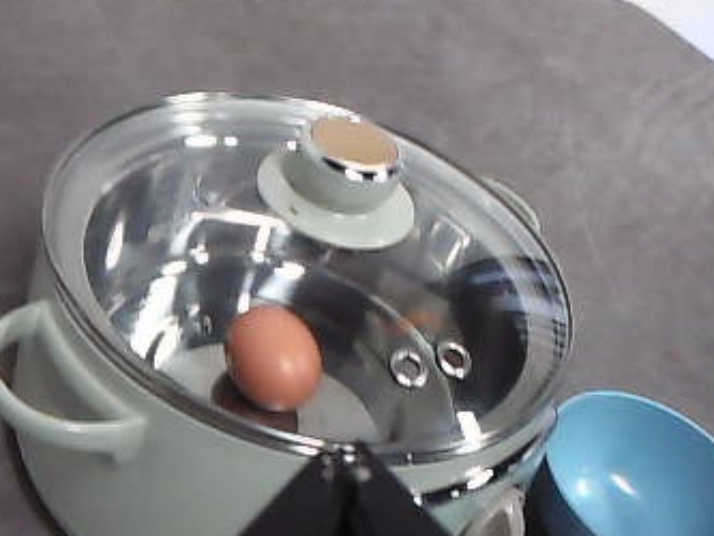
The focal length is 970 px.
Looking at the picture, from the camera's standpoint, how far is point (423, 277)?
0.52 m

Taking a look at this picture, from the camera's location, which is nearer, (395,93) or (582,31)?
(395,93)

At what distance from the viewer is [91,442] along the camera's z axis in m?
0.35

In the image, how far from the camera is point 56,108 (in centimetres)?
70.3

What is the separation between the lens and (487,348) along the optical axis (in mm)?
490

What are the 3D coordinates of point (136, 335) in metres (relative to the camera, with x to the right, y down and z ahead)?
(-0.110, 0.034, 0.484)

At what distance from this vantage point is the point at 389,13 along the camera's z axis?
39.32 inches

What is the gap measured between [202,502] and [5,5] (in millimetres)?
582

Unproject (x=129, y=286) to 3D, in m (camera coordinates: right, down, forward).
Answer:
(-0.110, 0.009, 0.471)

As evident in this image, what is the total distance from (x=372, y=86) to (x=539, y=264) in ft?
1.36

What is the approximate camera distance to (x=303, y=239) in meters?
0.40

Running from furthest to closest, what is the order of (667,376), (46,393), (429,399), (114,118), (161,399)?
(667,376), (429,399), (114,118), (46,393), (161,399)

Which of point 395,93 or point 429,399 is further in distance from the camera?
point 395,93

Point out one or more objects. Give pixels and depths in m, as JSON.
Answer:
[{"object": "brown egg", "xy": [271, 356], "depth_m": 0.470}]

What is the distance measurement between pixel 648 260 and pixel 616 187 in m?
0.10

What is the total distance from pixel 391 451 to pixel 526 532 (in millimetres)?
192

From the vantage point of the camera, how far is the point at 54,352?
372 millimetres

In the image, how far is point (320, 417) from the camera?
52.1cm
